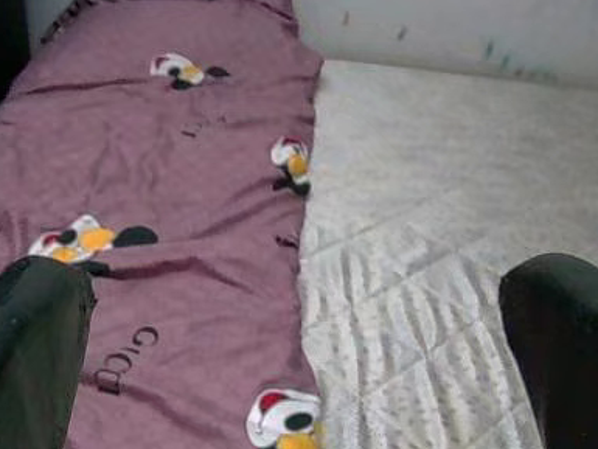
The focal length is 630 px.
point (558, 355) vs point (280, 64) nearer camera: point (558, 355)
point (232, 423) observed depth: 51.6 centimetres
point (382, 123) to point (174, 333) depth separation: 51.7 centimetres
point (87, 254) to point (174, 333) straight line: 16.2 centimetres
point (87, 254) camera depth: 68.1 centimetres
distance camera to point (370, 258): 78.1 centimetres
point (370, 258) ↔ point (280, 64) distance: 49.8 centimetres
